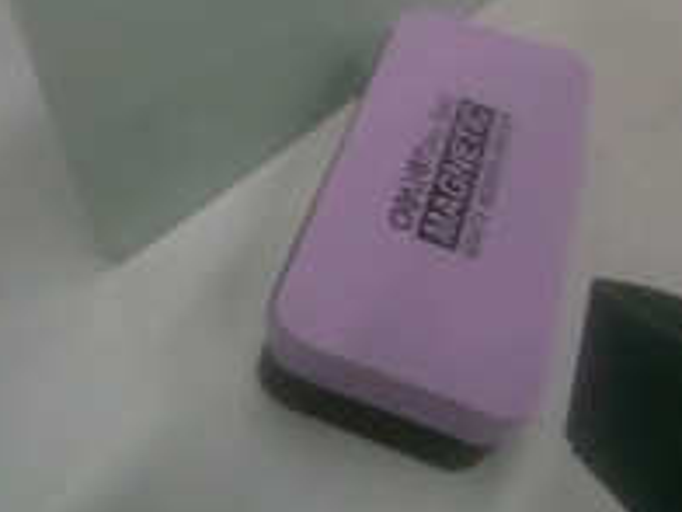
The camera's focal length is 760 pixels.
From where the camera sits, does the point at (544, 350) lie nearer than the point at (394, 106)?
Yes
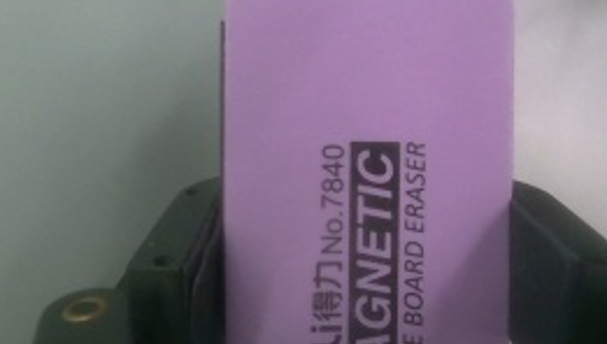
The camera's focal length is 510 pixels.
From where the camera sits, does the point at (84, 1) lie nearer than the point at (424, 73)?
No
